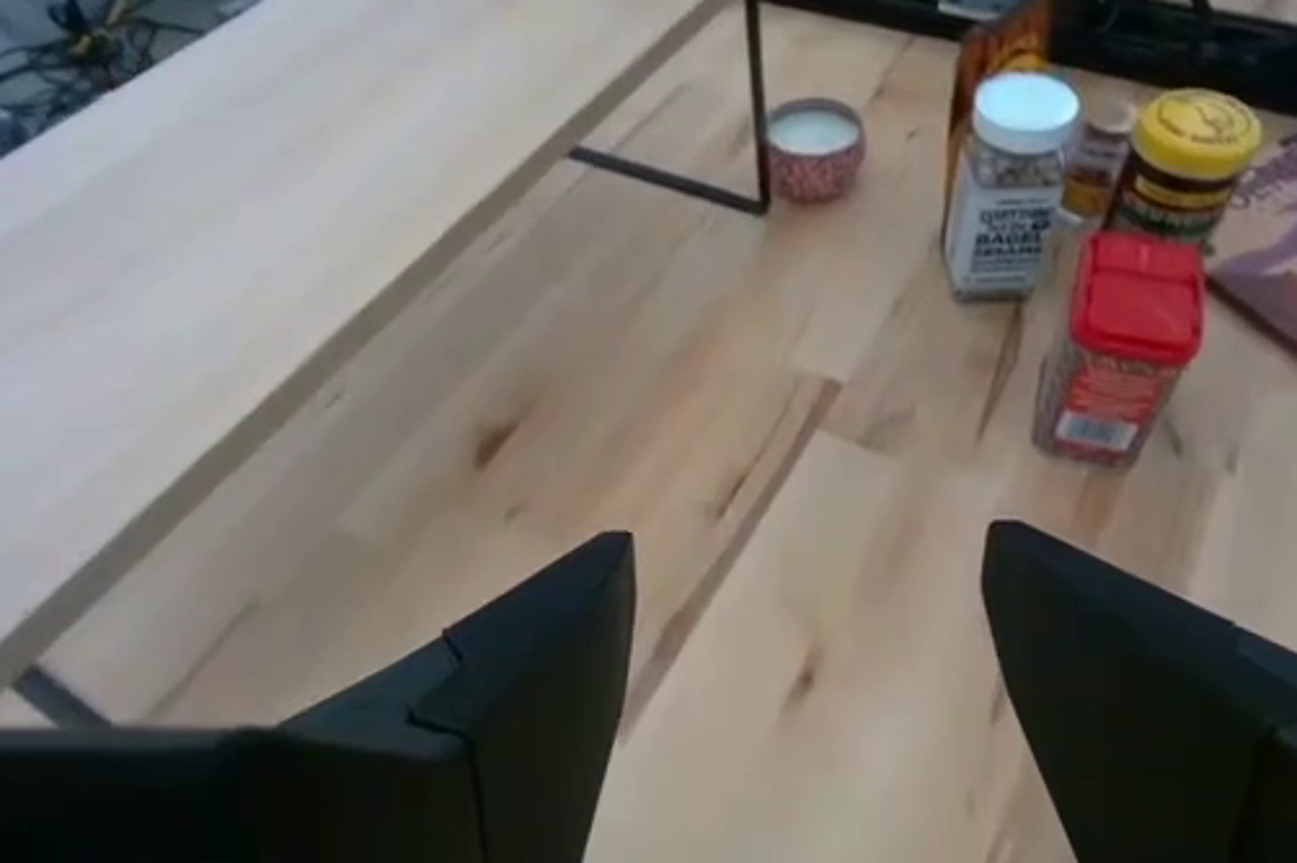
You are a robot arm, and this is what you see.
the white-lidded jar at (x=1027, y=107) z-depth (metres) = 0.362
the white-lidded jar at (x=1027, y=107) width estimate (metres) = 0.048
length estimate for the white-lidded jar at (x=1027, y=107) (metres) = 0.106
